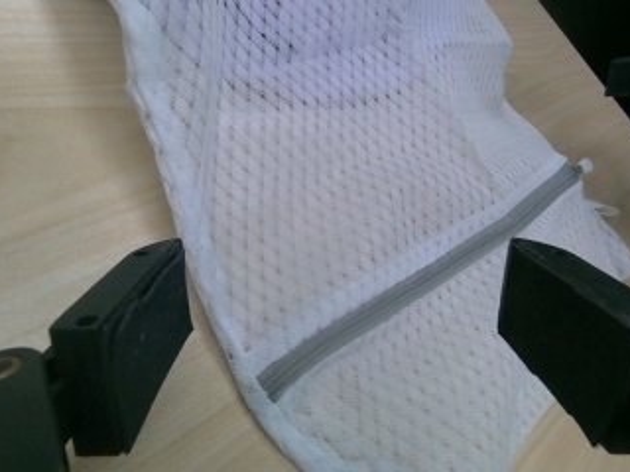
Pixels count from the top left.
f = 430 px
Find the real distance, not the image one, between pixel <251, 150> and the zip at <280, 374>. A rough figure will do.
About 8 centimeters, straight-line.
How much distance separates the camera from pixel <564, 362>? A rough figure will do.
Pixel <564, 362> sits about 8 centimeters away.
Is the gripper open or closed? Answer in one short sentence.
The gripper is open.
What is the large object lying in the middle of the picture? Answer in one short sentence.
It is a white mesh bag.
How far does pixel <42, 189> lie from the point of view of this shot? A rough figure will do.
The camera is 13 centimeters from pixel <42, 189>.
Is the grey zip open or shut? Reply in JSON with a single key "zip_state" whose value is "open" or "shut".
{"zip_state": "shut"}
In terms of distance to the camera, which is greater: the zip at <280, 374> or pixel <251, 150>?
It's pixel <251, 150>.
